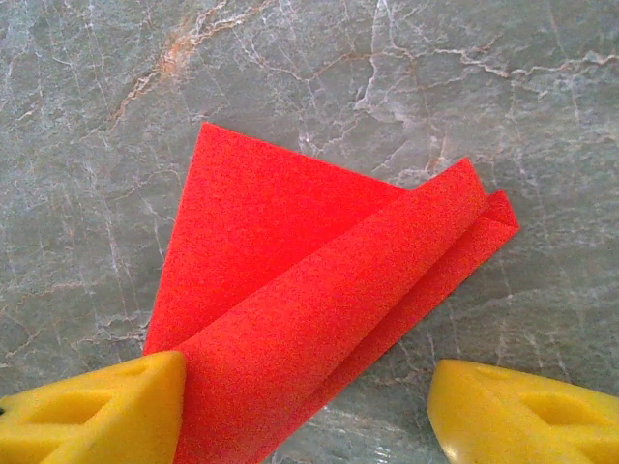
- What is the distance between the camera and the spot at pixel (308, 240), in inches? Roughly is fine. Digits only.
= 4
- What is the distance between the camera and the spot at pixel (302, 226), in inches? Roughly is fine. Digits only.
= 4
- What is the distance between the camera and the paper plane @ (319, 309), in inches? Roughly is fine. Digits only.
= 3
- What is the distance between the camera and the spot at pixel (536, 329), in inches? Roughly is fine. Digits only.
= 3
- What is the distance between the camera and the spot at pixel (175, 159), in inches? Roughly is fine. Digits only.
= 5
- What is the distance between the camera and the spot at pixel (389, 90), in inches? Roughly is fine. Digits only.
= 4
